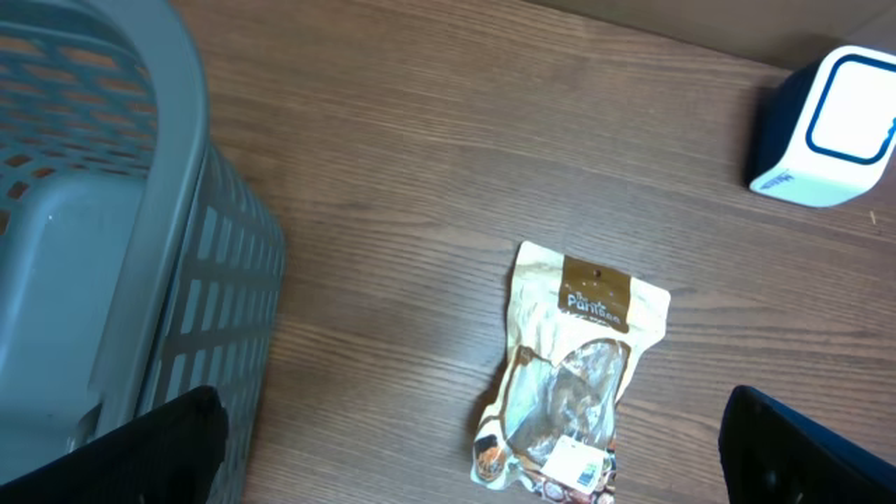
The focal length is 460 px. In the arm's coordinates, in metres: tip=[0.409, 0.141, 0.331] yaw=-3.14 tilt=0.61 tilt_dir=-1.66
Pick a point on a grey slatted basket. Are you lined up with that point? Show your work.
Grey slatted basket: at (144, 252)
Going straight down, the gripper lands at: (427, 343)
Error right in the image ≈ -0.100 m
Error up in the image ≈ 0.042 m
Image right, in the arm's axes = (cos(yaw), sin(yaw)) = (cos(-3.14), sin(-3.14)) = (-1.000, -0.002)
Image up, in the arm's axes = (-sin(yaw), cos(yaw)) = (0.002, -1.000)
Move = error right × image right + error up × image up = -0.100 × (-1.000, -0.002) + 0.042 × (0.002, -1.000) = (0.100, -0.042) m
Goal = tip + move = (0.409, 0.141) + (0.100, -0.042) = (0.509, 0.099) m
Distance to move = √(0.100² + (-0.042)²) = 0.108 m
Lined up (within 0.02 m)? 0.108 ≥ 0.02, so no
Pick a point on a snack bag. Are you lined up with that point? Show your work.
Snack bag: at (585, 314)
Going straight down, the gripper lands at: (427, 343)
Error right in the image ≈ 0.143 m
Error up in the image ≈ 0.029 m
Image right, in the arm's axes = (cos(yaw), sin(yaw)) = (cos(-3.14), sin(-3.14)) = (-1.000, -0.002)
Image up, in the arm's axes = (-sin(yaw), cos(yaw)) = (0.002, -1.000)
Move = error right × image right + error up × image up = 0.143 × (-1.000, -0.002) + 0.029 × (0.002, -1.000) = (-0.143, -0.029) m
Goal = tip + move = (0.409, 0.141) + (-0.143, -0.029) = (0.266, 0.112) m
Distance to move = √((-0.143)² + (-0.029)²) = 0.146 m
Lined up (within 0.02 m)? 0.146 ≥ 0.02, so no
